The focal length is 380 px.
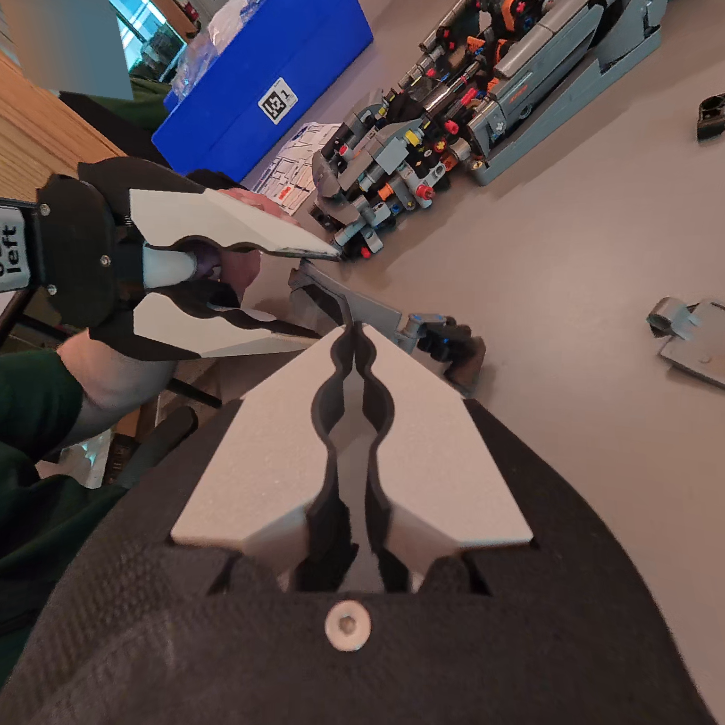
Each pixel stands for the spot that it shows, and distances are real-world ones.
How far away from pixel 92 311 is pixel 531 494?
0.217 meters

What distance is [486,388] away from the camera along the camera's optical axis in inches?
6.45

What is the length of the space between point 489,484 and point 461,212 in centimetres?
18.9

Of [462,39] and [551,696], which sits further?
[462,39]

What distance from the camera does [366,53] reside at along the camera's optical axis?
1.443 feet

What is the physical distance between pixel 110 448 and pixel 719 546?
2.280 metres

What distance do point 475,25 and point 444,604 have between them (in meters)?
0.339

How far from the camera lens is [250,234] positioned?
0.164m

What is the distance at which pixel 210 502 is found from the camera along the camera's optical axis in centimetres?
6.8

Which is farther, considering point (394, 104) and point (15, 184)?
point (15, 184)

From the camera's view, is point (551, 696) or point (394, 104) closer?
point (551, 696)

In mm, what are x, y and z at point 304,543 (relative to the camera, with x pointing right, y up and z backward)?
(-11, -34, -71)

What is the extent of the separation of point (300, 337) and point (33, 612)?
265mm

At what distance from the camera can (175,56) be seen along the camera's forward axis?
4.623 metres

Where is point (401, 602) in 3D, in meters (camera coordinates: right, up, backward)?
(0.005, -0.033, -0.052)

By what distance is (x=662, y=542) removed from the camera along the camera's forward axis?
11.0 centimetres

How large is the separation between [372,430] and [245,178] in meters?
0.447

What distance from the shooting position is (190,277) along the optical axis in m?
0.218

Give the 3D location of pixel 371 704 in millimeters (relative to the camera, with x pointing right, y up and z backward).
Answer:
(1, -39, -43)

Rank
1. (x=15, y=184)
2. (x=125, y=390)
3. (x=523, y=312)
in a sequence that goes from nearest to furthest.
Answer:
(x=523, y=312)
(x=125, y=390)
(x=15, y=184)

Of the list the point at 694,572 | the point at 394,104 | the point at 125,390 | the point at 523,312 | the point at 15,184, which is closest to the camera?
the point at 694,572

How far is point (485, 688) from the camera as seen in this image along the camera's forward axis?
44 mm

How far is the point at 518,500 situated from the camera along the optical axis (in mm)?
71
